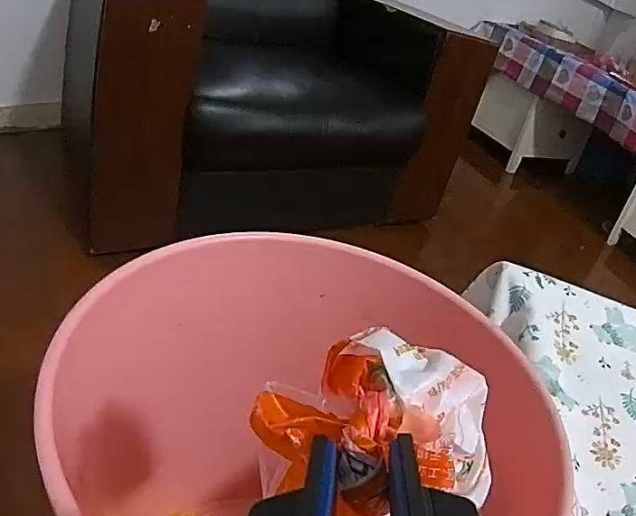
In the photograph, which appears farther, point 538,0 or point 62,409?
point 538,0

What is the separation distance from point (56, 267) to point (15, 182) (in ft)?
1.343

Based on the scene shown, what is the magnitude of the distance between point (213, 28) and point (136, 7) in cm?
51.5

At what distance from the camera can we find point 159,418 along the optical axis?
0.290 meters

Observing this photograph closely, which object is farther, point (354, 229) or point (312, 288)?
point (354, 229)

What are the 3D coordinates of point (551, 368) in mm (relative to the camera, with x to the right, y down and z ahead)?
(141, 66, 313)

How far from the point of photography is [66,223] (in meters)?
1.185

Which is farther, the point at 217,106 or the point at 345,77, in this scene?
the point at 345,77

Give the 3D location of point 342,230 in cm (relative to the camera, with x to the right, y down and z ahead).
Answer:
(6.0, -6.8, 138.8)

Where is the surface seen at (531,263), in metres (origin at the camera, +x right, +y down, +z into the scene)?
(0.610, 0.008, 1.521)

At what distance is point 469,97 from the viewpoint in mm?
1284

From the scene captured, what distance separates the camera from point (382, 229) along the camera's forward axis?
4.802ft

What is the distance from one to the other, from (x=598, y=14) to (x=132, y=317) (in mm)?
2812

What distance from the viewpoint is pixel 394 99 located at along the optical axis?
4.168 ft

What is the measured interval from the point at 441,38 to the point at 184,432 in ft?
3.622

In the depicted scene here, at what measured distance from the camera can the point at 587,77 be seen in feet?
5.667

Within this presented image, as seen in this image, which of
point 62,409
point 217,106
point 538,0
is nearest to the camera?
point 62,409

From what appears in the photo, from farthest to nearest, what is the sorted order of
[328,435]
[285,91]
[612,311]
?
[285,91] → [612,311] → [328,435]

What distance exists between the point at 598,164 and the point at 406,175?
134.9cm

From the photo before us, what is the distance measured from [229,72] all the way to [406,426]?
3.702ft

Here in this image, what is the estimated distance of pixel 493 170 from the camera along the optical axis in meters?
2.086

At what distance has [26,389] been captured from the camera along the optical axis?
2.593 feet

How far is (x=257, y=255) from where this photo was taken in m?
0.296
